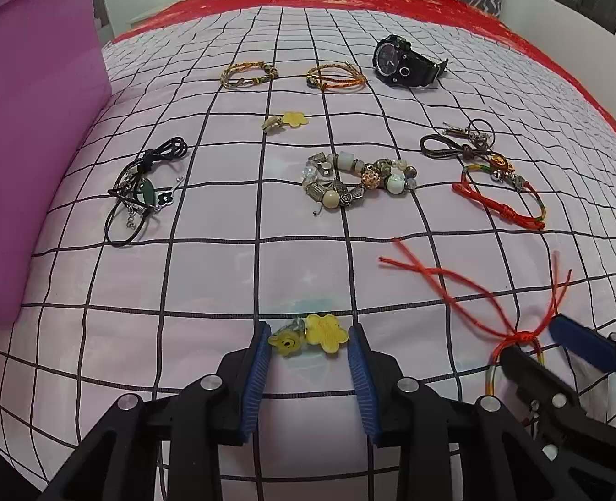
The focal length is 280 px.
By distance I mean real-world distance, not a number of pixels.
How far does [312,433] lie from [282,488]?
29mm

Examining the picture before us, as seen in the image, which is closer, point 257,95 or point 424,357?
point 424,357

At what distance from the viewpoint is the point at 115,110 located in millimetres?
222

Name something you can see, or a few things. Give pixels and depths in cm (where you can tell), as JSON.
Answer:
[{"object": "black cord necklace", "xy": [144, 188]}, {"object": "black watch", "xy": [406, 61], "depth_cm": 21.9}, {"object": "yellow flower clip", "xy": [289, 119], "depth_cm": 19.9}, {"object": "beaded bracelet", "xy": [355, 179]}, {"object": "purple bin", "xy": [12, 137]}, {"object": "yellow flower-and-bear hair clip", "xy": [309, 335], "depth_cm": 11.8}]

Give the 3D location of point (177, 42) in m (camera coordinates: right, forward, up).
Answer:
(-0.215, 0.331, 0.346)

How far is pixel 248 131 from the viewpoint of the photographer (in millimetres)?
189

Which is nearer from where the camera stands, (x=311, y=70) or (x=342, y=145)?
(x=342, y=145)

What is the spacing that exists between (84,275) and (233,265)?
0.095 m

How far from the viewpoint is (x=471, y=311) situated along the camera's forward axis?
0.405 feet

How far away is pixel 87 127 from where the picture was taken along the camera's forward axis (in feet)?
0.667

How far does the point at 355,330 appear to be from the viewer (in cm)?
11.3

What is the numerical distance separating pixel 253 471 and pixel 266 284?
0.086m

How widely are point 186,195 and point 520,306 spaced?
0.675 feet

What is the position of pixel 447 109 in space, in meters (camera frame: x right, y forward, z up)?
(0.136, 0.226, 0.140)

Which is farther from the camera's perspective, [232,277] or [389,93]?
[389,93]

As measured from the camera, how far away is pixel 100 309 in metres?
0.117

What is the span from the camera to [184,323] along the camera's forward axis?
118mm

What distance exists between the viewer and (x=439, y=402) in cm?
6.6
